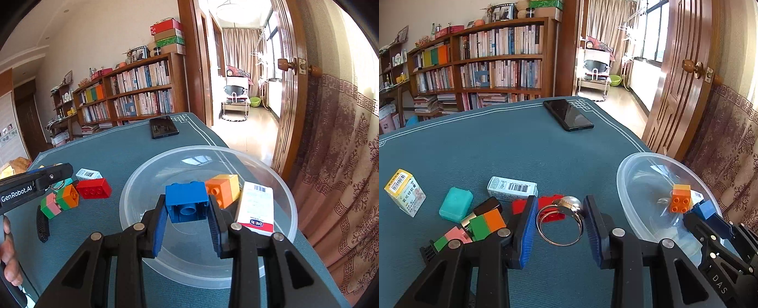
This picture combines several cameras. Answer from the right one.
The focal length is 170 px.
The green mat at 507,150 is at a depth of 30.2 cm.
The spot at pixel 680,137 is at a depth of 58.7 cm.
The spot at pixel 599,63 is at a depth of 261.5 cm.
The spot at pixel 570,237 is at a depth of 19.1 cm.
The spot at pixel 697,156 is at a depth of 56.7 cm.
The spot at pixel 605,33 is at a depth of 375.0 cm.
